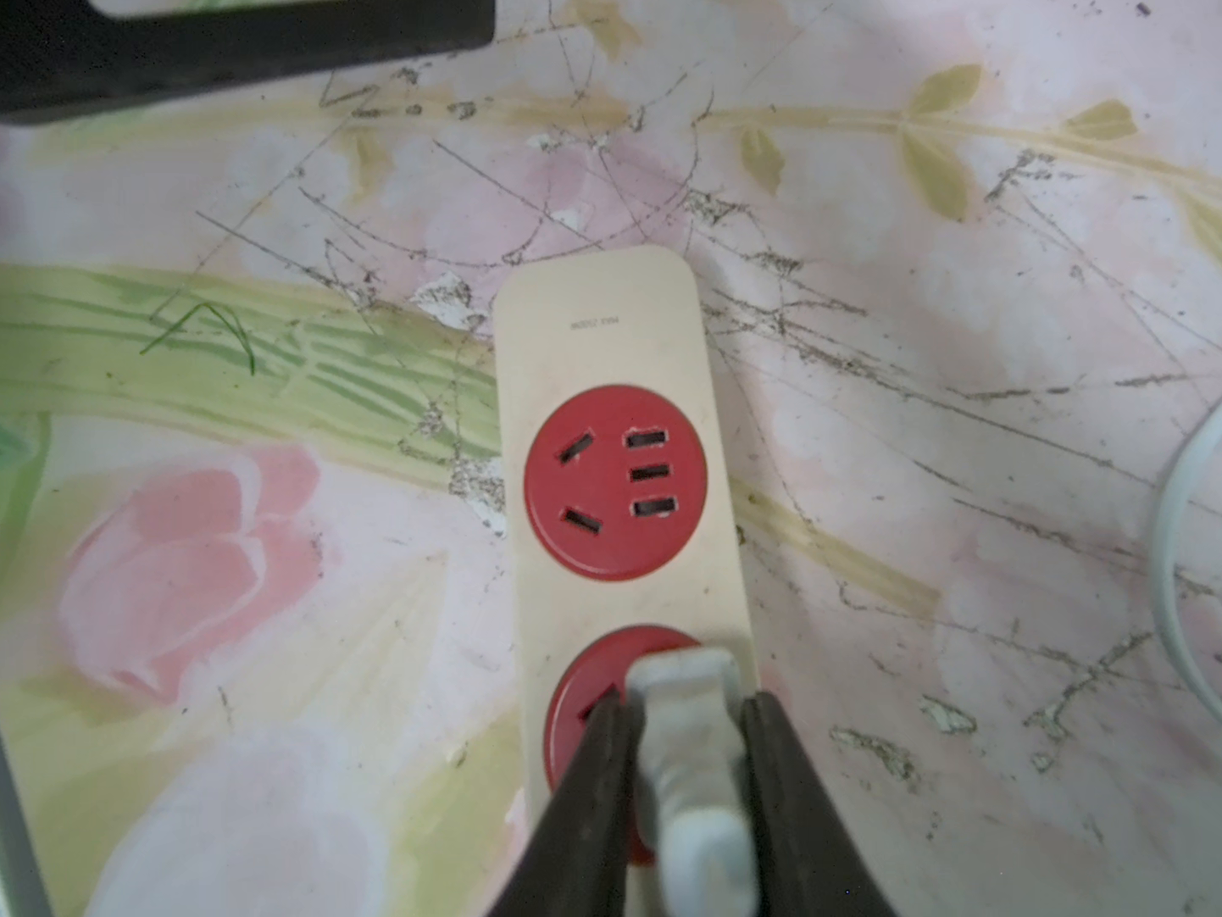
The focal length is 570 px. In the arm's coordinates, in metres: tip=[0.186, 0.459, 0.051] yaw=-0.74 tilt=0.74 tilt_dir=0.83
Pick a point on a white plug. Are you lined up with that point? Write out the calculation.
White plug: pixel (691, 794)
Spot straight below the gripper: (683, 726)
Gap right in the picture ≈ 0.001 m
Gap up in the picture ≈ -0.002 m
Picture right, in the arm's axes = (cos(yaw), sin(yaw)) = (cos(-0.74), sin(-0.74)) = (0.738, -0.674)
Picture up, in the arm's axes = (-sin(yaw), cos(yaw)) = (0.674, 0.738)
Move = gap right × picture right + gap up × picture up = 0.001 × (0.738, -0.674) + (-0.002) × (0.674, 0.738) = (-0.001, -0.002) m
New position = tip + move = (0.186, 0.459) + (-0.001, -0.002) = (0.185, 0.457) m
Length of the move = √((-0.001)² + (-0.002)²) = 0.002 m
Lined up (within 0.02 m)? 0.002 < 0.02, so yes
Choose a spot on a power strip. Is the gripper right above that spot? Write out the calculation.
Power strip: pixel (603, 330)
Spot straight below the gripper: (683, 726)
Gap right in the picture ≈ -0.017 m
Gap up in the picture ≈ 0.069 m
Picture right, in the arm's axes = (cos(yaw), sin(yaw)) = (cos(-0.74), sin(-0.74)) = (0.738, -0.674)
Picture up, in the arm's axes = (-sin(yaw), cos(yaw)) = (0.674, 0.738)
Move = gap right × picture right + gap up × picture up = -0.017 × (0.738, -0.674) + 0.069 × (0.674, 0.738) = (0.034, 0.062) m
New position = tip + move = (0.186, 0.459) + (0.034, 0.062) = (0.220, 0.521) m
Length of the move = √(0.034² + 0.062²) = 0.071 m
Lined up (within 0.02 m)? 0.071 ≥ 0.02, so no
